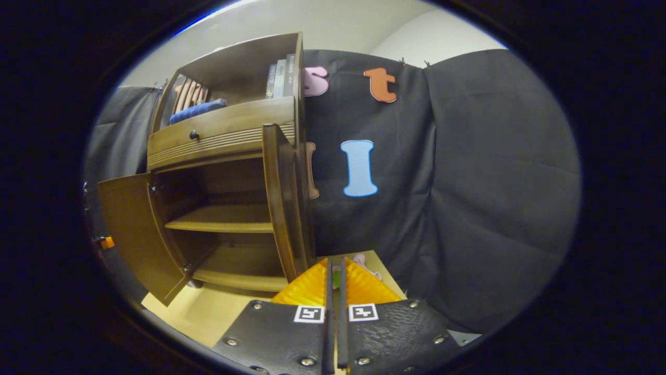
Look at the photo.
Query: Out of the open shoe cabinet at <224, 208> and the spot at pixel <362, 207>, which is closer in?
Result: Looks like the open shoe cabinet at <224, 208>.
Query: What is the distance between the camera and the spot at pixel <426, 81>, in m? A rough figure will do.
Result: 0.68 m.
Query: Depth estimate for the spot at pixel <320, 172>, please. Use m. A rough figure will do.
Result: 0.75 m or so.
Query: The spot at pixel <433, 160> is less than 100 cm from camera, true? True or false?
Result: True.
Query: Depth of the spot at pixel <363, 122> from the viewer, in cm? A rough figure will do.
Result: I'd say 74 cm.
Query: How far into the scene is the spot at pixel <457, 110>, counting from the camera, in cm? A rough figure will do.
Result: Somewhere near 55 cm.
